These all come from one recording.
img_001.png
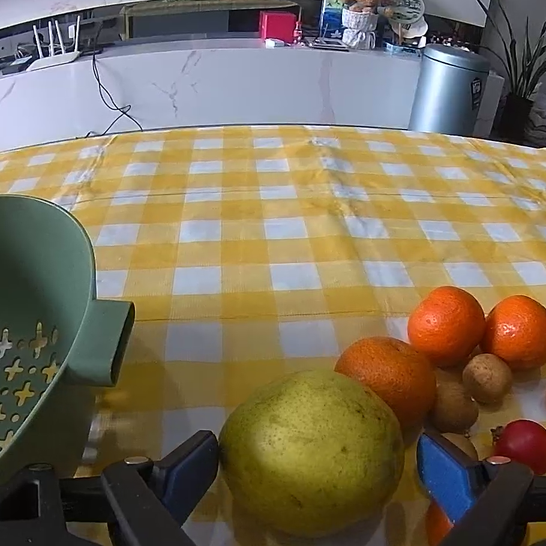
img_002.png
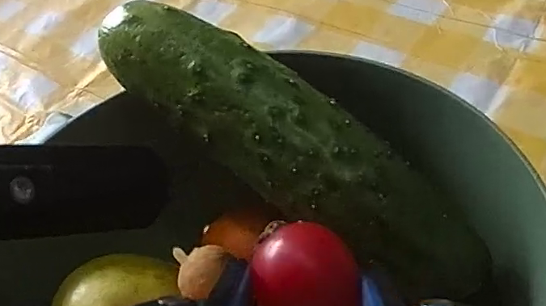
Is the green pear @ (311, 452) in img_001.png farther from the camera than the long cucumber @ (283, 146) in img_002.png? No
